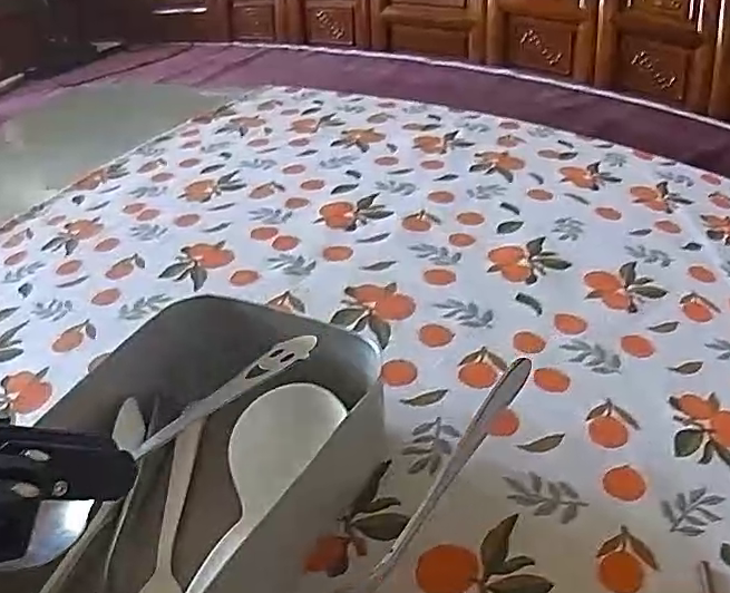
further back: the spot at pixel x=490, y=29 or the spot at pixel x=312, y=492: the spot at pixel x=490, y=29
camera depth of the spot at pixel x=476, y=313: 41 cm
measured depth of the spot at pixel x=535, y=331: 39 cm
camera range to the spot at pixel x=663, y=6: 111 cm
